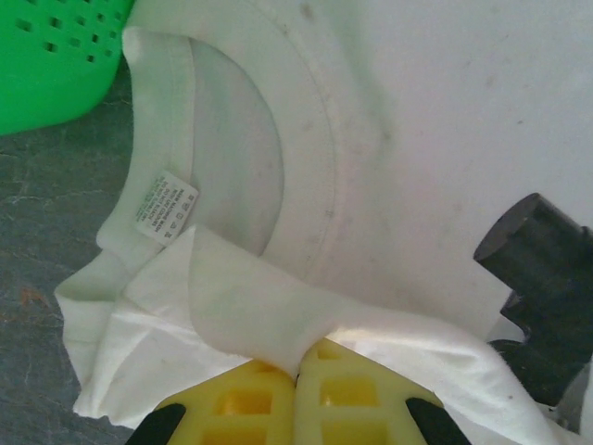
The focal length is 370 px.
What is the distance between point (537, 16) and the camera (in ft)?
0.443

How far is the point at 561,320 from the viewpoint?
0.157 metres

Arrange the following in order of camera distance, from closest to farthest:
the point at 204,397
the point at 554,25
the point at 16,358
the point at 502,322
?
the point at 204,397
the point at 554,25
the point at 502,322
the point at 16,358

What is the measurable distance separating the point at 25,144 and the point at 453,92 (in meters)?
0.204

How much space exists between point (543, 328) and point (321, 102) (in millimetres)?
138

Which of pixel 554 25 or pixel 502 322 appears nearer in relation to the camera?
pixel 554 25

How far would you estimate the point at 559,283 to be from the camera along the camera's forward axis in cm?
15.4

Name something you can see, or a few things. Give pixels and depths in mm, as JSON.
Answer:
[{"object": "collar", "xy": [310, 121], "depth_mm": 157}]

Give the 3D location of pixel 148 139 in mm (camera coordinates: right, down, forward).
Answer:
(-67, -39, 170)

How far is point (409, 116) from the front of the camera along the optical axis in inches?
5.90

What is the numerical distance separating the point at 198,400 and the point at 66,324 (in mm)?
154

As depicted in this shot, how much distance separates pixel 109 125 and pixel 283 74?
0.285 feet

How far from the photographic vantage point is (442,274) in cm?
16.1

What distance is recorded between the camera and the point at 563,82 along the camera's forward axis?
0.138 metres

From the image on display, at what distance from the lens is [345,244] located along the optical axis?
0.166 meters

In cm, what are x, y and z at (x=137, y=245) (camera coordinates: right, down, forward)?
(-7.4, 1.0, 17.3)

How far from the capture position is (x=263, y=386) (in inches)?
2.78

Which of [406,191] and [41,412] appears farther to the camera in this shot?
[41,412]
